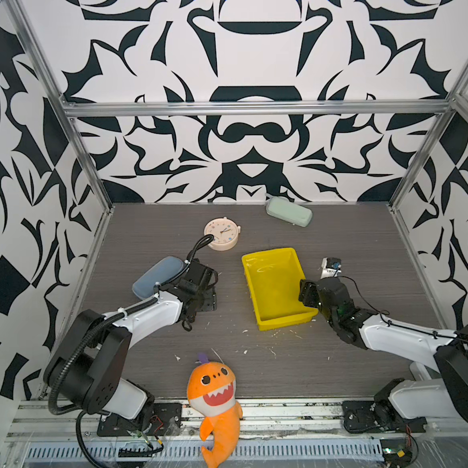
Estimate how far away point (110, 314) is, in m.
0.500
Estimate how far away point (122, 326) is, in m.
0.482
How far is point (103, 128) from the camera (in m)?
1.023
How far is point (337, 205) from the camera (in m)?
1.249
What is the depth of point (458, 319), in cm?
92.5
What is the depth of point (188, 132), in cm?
104.1
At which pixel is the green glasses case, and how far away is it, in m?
(299, 215), 1.168 m
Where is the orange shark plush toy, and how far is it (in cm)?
(211, 387), 72.1 cm
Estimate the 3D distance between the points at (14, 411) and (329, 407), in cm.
79.6
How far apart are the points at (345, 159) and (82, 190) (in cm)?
98.7
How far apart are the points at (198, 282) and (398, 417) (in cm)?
51.8
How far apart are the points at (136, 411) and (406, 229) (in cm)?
112.8
